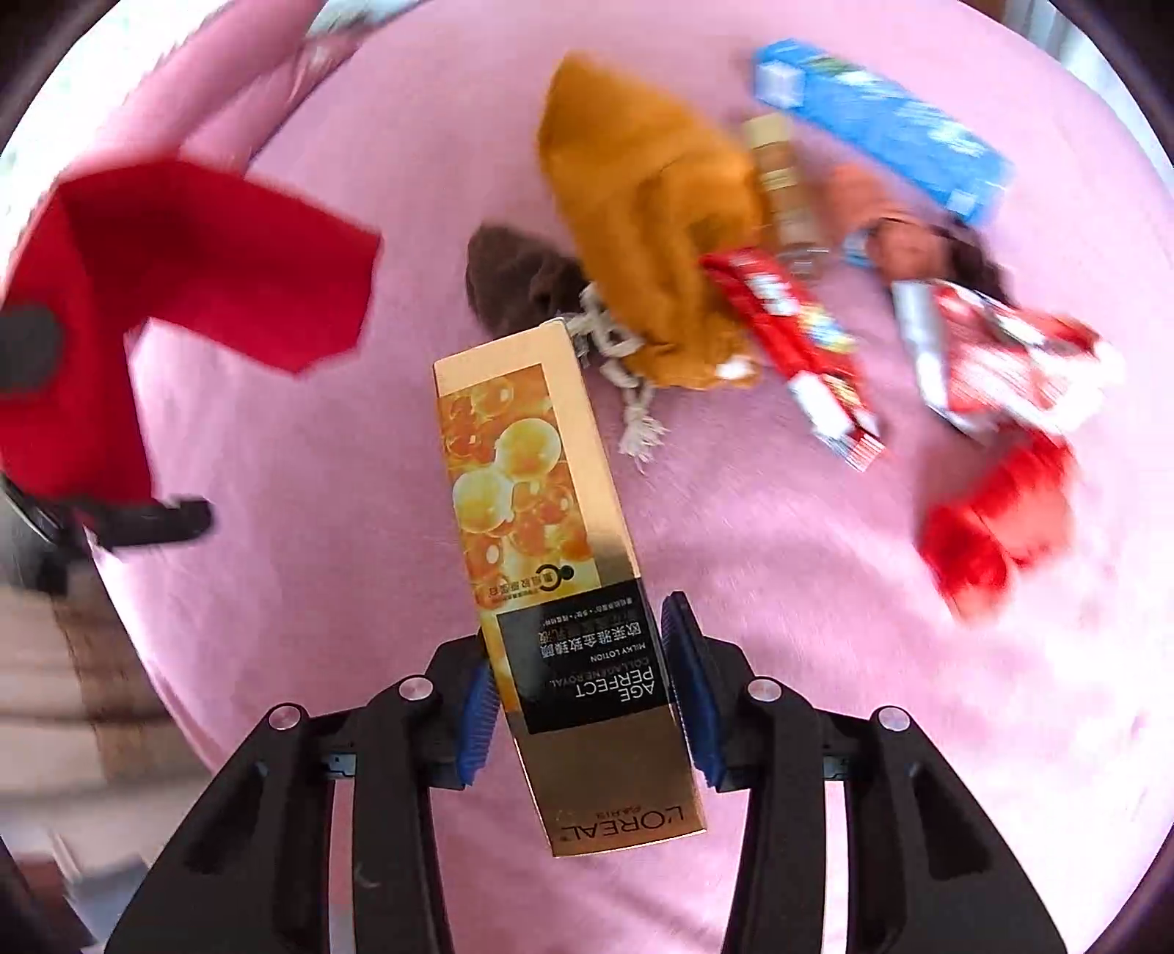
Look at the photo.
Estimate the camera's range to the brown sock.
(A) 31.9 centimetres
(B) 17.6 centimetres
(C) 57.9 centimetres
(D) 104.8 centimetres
B
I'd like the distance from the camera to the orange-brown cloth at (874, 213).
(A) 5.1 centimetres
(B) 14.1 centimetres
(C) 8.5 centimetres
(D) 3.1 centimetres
B
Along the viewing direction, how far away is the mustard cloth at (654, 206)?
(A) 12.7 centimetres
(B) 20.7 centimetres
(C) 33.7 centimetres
A
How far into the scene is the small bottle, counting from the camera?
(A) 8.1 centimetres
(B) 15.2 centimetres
B
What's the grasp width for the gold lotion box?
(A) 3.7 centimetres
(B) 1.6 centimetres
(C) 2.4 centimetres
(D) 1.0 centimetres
A
